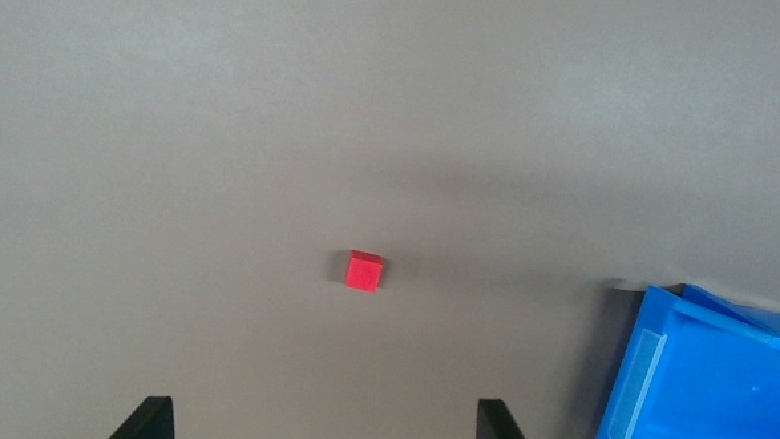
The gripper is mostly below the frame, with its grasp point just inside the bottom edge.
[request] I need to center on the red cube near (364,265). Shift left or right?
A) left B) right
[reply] B
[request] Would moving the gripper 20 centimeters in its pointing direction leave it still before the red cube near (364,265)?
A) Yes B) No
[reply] A
